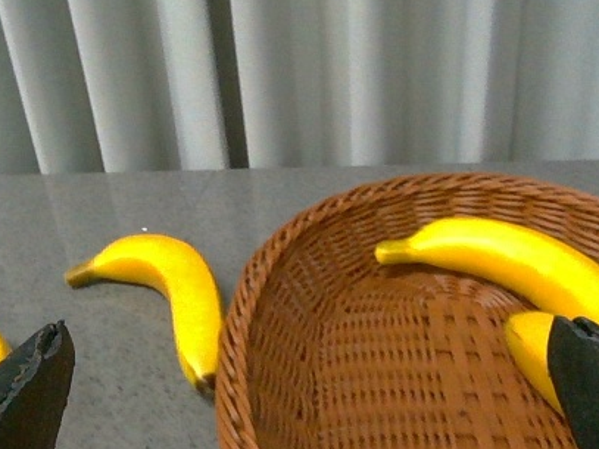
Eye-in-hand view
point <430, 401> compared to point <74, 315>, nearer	Point <430, 401>
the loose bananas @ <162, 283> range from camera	41 centimeters
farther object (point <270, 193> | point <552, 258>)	Point <270, 193>
